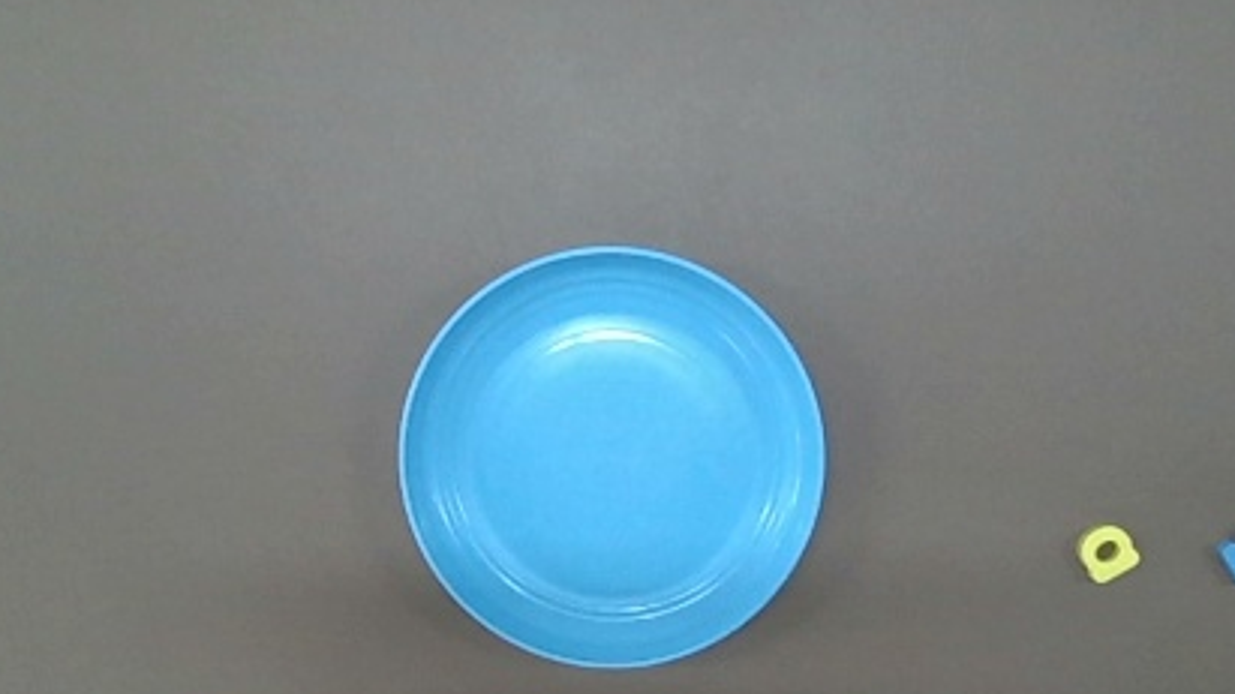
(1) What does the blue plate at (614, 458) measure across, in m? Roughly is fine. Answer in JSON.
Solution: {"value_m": 0.20}
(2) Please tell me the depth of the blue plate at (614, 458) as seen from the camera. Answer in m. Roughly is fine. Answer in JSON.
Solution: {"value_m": 0.56}
